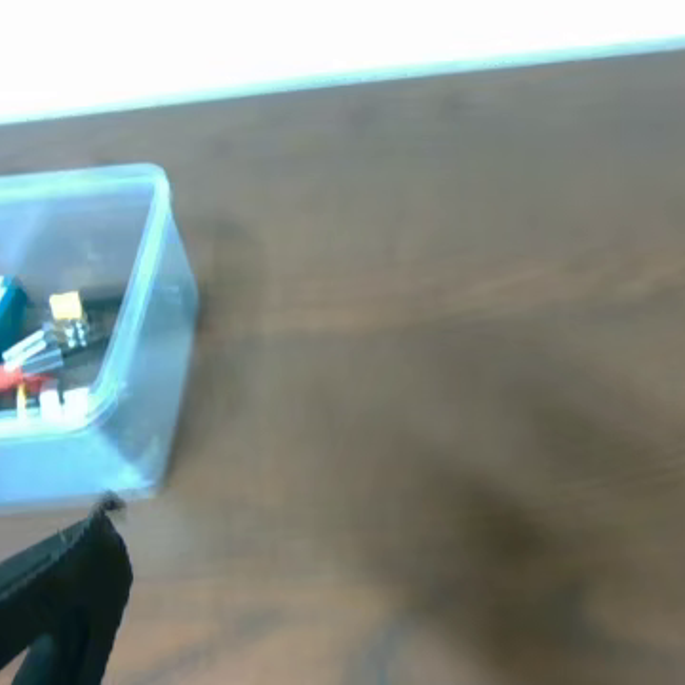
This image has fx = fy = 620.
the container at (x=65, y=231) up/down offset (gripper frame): Down 3.2 cm
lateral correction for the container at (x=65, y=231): Left
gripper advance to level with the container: 32.5 cm
